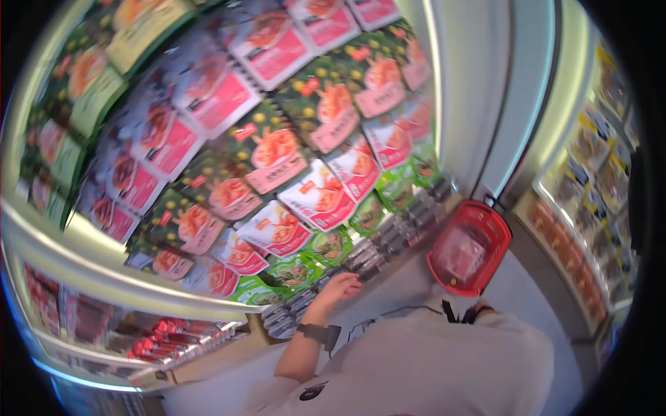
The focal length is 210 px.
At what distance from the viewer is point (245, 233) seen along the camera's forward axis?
25.56 inches

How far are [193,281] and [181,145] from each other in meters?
0.526

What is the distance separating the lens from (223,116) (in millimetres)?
406

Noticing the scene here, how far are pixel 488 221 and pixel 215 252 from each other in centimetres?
140.2

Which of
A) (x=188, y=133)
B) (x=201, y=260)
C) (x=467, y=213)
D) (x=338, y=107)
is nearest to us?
(x=188, y=133)

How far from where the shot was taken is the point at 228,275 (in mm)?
798

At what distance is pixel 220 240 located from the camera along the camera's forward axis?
0.665 m

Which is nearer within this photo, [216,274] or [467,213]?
[216,274]

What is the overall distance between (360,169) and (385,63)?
352mm

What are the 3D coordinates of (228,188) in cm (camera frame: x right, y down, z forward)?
(-23.2, -3.8, 50.4)

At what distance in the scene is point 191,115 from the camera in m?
0.388

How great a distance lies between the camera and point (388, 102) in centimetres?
54.0

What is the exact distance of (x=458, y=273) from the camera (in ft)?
3.417

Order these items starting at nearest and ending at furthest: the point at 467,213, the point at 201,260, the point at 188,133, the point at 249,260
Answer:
the point at 188,133 → the point at 201,260 → the point at 249,260 → the point at 467,213

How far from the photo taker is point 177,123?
384mm

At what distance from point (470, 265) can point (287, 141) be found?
3.921ft

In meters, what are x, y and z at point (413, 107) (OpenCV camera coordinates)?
(0.324, -0.336, 0.641)

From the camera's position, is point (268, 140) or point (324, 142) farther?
point (324, 142)

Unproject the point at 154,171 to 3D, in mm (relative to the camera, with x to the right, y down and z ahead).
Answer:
(-427, -82, 421)

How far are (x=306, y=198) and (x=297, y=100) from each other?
0.305 metres

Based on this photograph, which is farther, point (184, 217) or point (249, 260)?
point (249, 260)

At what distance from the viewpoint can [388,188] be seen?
2.720 feet

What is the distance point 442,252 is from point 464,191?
0.392 m
